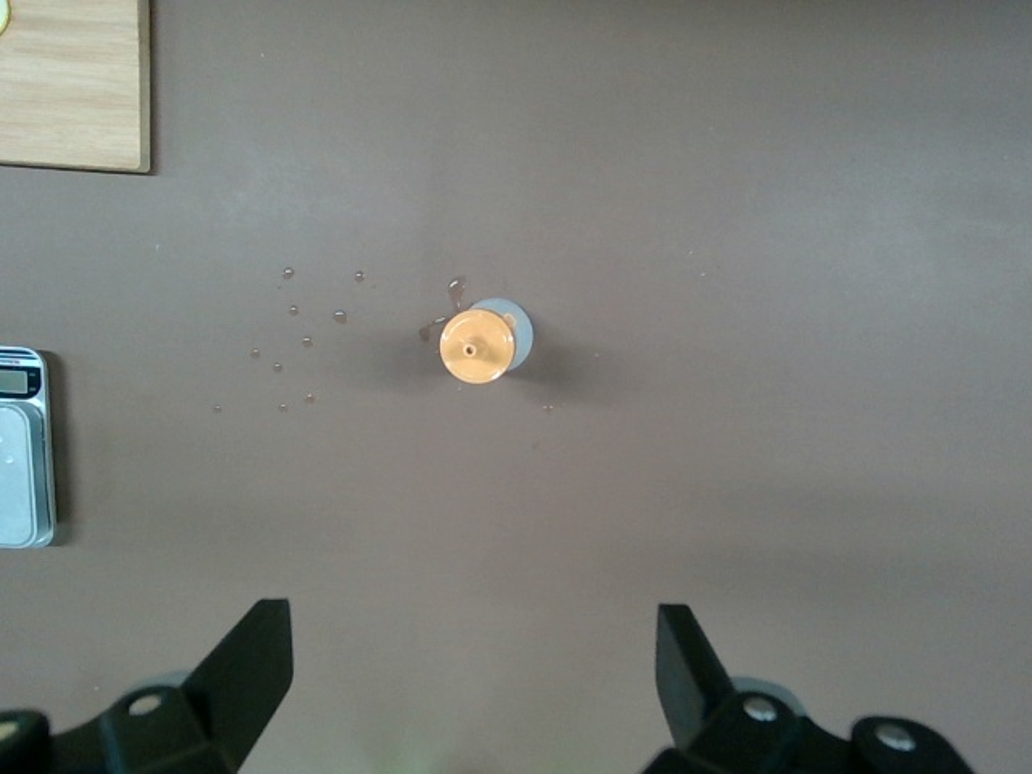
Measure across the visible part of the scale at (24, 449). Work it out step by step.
Physical span ≈ 19.6 cm
Opposite edges: (28, 349), (28, 547)
Span in the image = 547 − 349 = 198 px
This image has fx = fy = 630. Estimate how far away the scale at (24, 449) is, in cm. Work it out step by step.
Depth = focal length × physical span / span in the image = 630 × 19.6 / 198 = 62.4 cm
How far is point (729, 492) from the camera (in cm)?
61.1
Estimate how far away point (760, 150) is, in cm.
56.7
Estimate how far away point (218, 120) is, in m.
0.58
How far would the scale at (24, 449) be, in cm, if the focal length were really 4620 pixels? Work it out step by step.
Depth = focal length × physical span / span in the image = 4620 × 19.6 / 198 = 457.3 cm
